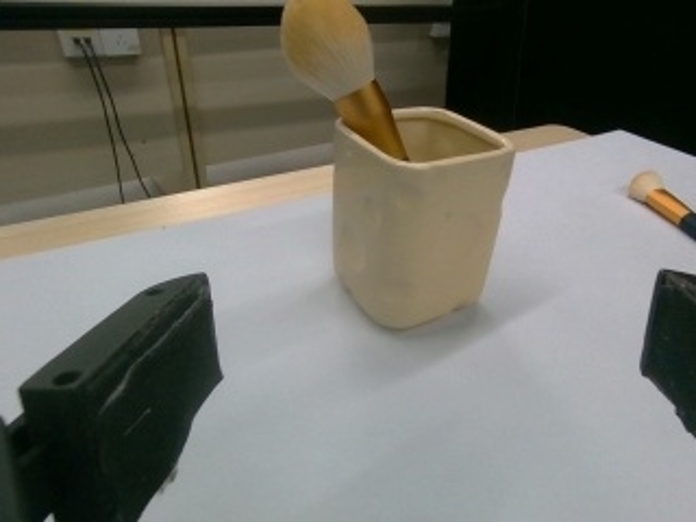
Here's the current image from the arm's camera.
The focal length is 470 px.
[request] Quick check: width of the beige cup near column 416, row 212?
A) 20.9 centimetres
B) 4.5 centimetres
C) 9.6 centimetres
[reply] C)
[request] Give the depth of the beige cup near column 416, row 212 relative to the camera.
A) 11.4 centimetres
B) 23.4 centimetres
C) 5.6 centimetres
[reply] B)
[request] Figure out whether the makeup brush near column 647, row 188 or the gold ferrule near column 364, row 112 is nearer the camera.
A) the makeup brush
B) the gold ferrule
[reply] B)
